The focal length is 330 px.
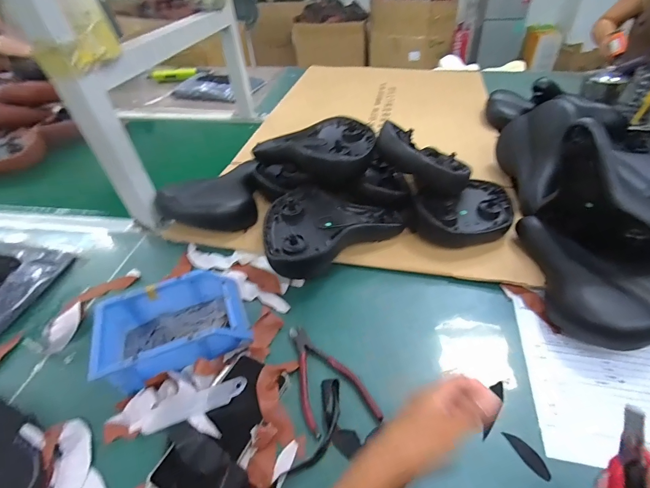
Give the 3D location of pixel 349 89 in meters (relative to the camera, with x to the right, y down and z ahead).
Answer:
(0.095, -0.591, 1.253)

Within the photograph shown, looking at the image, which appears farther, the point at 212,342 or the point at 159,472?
the point at 212,342

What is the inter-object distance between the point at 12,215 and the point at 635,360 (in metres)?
1.204

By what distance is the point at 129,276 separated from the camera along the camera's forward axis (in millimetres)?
615

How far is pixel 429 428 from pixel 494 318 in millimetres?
284

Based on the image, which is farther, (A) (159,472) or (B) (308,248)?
(B) (308,248)

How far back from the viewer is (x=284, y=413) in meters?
0.429

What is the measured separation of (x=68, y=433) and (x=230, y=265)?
11.55 inches

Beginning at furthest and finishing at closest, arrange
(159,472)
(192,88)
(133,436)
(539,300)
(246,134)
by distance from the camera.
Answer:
(192,88) > (246,134) > (539,300) > (133,436) > (159,472)

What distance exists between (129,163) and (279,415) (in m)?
0.489

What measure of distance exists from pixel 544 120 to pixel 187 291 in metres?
0.753

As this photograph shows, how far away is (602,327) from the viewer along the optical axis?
1.427 ft

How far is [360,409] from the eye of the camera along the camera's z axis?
1.391 feet

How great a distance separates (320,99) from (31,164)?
0.878 meters

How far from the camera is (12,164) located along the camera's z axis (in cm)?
98.1

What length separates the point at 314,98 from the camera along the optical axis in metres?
1.166

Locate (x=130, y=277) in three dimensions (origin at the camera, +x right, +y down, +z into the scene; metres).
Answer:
(-0.338, 0.057, 0.616)

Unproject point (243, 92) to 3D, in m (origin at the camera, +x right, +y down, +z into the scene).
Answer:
(-0.248, -0.468, 1.032)

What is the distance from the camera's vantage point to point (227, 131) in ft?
3.646

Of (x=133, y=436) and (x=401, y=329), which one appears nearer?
(x=133, y=436)

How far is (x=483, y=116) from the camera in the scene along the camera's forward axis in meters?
0.940

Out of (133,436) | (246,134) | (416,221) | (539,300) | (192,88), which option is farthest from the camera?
(192,88)

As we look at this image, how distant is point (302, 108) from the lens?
1.116 m
